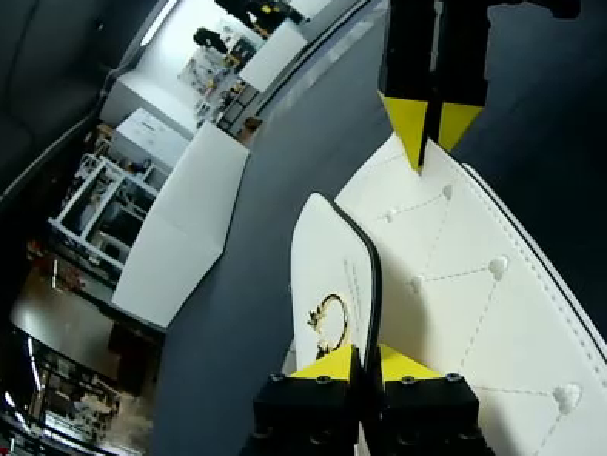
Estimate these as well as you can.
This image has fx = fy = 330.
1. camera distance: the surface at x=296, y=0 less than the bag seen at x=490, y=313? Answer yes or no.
No.
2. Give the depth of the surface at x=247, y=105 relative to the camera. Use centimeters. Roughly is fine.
Approx. 557 centimeters.
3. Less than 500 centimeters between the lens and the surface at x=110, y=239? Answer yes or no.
Yes.
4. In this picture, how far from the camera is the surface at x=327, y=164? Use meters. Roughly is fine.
Approx. 0.39 meters.
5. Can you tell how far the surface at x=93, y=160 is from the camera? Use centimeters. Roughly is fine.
Approx. 384 centimeters.
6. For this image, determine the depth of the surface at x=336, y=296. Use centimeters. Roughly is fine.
Approx. 15 centimeters.
